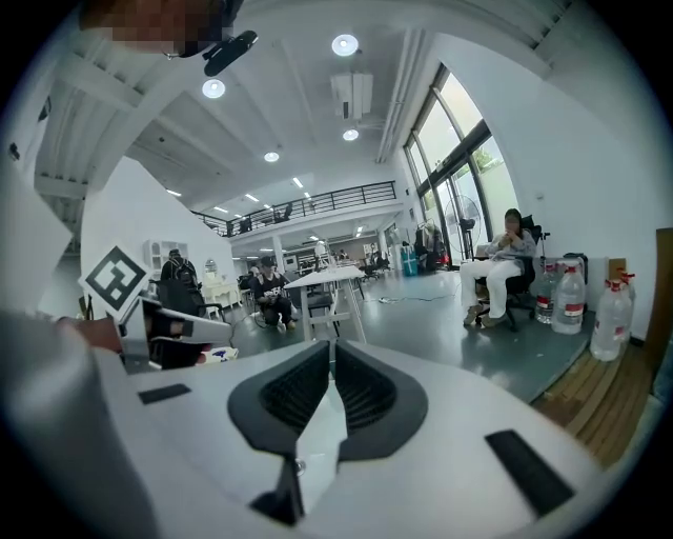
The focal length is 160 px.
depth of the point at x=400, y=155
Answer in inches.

175.1 inches.

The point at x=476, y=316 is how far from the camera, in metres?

1.226 metres.

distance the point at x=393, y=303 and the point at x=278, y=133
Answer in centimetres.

611.7 centimetres.

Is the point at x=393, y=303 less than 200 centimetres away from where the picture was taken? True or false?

False.

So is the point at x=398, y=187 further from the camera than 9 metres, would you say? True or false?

False.

